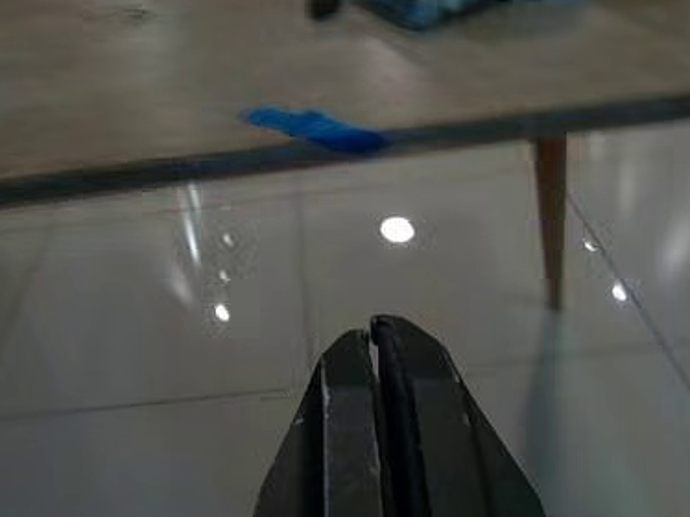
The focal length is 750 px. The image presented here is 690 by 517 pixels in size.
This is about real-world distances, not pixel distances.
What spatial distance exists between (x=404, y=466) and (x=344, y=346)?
2.6cm

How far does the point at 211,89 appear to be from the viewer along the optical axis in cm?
37.2

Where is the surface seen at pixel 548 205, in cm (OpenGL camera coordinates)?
(28.7, 7.5, -107.6)

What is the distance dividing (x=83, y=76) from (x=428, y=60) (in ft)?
0.613

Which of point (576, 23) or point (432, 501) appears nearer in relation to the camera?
point (432, 501)

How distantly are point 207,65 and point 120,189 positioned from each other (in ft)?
0.346

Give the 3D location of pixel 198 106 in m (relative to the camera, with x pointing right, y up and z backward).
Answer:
(-0.070, 0.073, -0.356)

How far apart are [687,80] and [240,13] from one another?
26.3 cm

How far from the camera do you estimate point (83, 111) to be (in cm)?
36.4

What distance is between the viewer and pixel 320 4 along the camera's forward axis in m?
0.444

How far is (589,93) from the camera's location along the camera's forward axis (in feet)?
1.070

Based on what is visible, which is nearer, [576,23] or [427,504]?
[427,504]

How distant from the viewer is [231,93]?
364 mm

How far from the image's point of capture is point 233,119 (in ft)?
1.115

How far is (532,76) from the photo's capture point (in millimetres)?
345

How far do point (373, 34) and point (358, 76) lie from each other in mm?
54

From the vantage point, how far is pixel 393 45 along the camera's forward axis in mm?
392

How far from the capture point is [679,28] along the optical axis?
0.366 meters

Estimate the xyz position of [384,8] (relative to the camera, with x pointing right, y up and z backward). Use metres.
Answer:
(0.023, 0.145, -0.436)

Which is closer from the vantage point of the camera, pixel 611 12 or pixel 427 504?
pixel 427 504

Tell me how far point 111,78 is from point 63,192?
9.9cm
